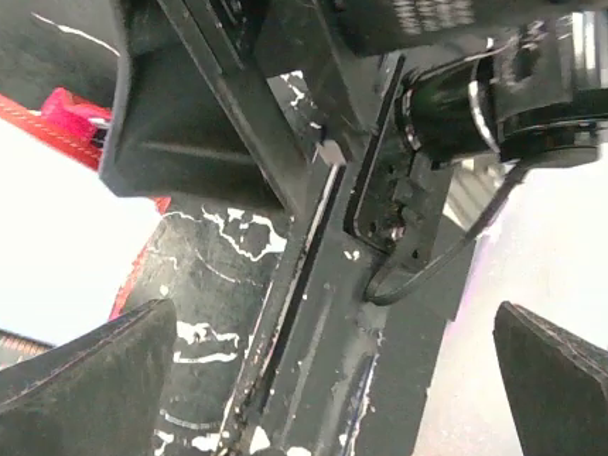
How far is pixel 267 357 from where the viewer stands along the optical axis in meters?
0.294

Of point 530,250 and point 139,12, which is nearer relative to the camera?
point 139,12

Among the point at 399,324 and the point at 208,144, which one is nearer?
the point at 208,144

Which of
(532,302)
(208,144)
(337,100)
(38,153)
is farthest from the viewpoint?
(532,302)

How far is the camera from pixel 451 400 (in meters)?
0.373

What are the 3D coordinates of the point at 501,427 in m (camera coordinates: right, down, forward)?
(0.150, 0.151, 0.405)

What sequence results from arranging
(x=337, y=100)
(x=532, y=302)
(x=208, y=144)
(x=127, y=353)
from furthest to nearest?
1. (x=532, y=302)
2. (x=208, y=144)
3. (x=337, y=100)
4. (x=127, y=353)

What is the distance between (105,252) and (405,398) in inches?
8.17

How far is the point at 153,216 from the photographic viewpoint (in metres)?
0.258

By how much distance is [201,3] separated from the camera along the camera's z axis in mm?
115

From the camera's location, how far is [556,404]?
0.343ft

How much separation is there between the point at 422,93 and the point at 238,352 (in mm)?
187

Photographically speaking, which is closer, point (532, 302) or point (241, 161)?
point (241, 161)

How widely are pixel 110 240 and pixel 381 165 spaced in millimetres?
169

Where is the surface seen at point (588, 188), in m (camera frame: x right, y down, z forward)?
(0.272, -0.038, 0.511)

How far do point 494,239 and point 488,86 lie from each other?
15.1 cm

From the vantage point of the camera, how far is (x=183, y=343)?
10.41 inches

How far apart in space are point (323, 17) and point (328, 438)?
0.251 metres

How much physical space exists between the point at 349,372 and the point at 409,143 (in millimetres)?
147

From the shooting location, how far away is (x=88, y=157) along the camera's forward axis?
0.238 m

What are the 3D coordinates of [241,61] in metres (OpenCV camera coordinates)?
(-0.014, -0.037, 0.125)

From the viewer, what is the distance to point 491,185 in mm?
415

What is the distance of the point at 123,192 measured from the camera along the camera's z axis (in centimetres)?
19.6
